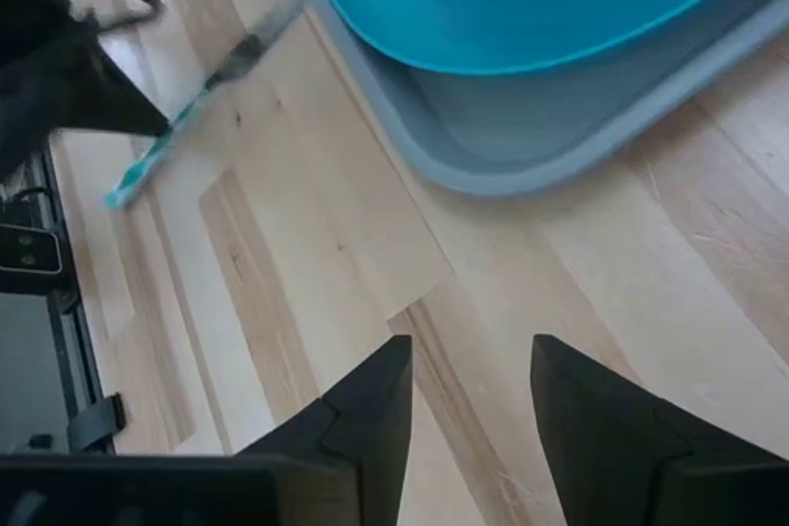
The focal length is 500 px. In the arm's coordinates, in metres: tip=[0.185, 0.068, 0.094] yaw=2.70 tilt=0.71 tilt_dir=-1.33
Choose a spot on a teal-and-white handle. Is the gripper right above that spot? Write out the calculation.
Teal-and-white handle: at (123, 193)
Spot straight below the gripper: (580, 351)
Offset right in the picture ~ -0.338 m
Offset up in the picture ~ 0.121 m
Picture right, in the arm's axes = (cos(yaw), sin(yaw)) = (cos(2.70), sin(2.70)) = (-0.904, 0.427)
Picture up, in the arm's axes = (-sin(yaw), cos(yaw)) = (-0.427, -0.904)
Move = offset right * picture right + offset up * picture up = -0.338 * (-0.904, 0.427) + 0.121 * (-0.427, -0.904) = (0.254, -0.254) m
Goal = tip + move = (0.185, 0.068) + (0.254, -0.254) = (0.439, -0.186) m
Length of the move = sqrt(0.254**2 + (-0.254)**2) = 0.359 m
Lined up (within 0.02 m)? 0.359 >= 0.02, so no
